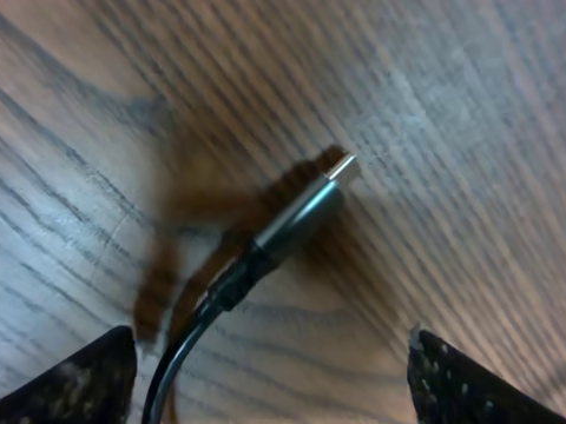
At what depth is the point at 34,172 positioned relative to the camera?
0.276 feet

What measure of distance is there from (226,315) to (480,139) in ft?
0.248

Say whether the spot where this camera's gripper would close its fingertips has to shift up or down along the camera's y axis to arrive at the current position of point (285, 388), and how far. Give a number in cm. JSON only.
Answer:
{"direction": "down", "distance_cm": 1.7}

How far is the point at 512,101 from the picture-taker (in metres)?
0.086

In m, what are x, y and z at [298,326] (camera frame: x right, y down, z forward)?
(0.004, 0.031, 0.104)

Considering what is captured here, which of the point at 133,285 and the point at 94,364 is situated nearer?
the point at 94,364

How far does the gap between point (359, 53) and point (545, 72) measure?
0.042 meters

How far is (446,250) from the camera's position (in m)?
0.099

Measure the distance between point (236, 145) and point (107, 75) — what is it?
30mm

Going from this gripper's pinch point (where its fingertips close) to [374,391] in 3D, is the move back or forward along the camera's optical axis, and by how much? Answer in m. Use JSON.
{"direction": "forward", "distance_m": 0.019}

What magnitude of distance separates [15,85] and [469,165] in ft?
0.332

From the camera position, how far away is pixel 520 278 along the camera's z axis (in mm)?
103

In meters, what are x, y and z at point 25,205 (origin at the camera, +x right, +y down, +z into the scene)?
(-0.059, -0.001, 0.087)

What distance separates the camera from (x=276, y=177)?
88mm

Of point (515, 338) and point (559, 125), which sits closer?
point (559, 125)

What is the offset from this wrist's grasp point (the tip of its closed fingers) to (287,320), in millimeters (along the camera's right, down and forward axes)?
(4, -5, 8)

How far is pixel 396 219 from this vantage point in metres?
0.094

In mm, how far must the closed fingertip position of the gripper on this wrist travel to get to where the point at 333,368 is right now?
25

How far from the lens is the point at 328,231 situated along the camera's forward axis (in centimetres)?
9.4

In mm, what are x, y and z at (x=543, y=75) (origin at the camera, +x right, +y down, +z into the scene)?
(57, -30, 84)

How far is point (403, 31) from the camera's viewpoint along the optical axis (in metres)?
0.079

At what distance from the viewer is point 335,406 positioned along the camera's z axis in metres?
0.115

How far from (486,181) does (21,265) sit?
11.5 centimetres

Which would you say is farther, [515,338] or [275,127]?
[515,338]

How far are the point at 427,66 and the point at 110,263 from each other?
0.283 ft
